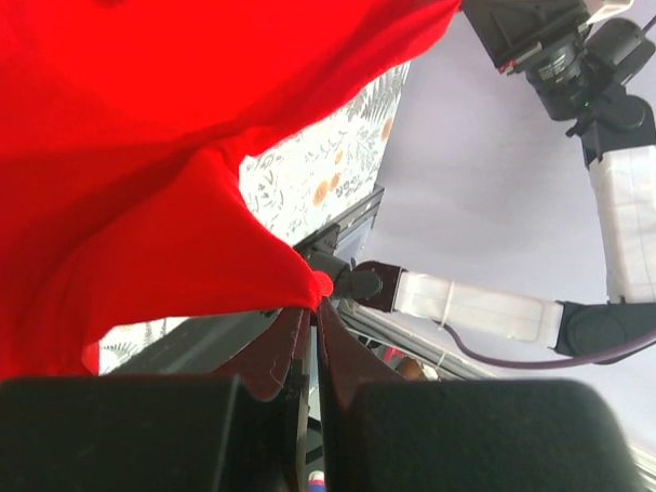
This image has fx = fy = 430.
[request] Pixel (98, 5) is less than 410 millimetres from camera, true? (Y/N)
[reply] Y
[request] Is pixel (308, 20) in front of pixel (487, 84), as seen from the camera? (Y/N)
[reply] Y
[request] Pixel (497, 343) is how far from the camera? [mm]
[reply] 830
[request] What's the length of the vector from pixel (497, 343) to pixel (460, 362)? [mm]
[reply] 93
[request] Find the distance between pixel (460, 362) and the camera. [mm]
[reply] 883
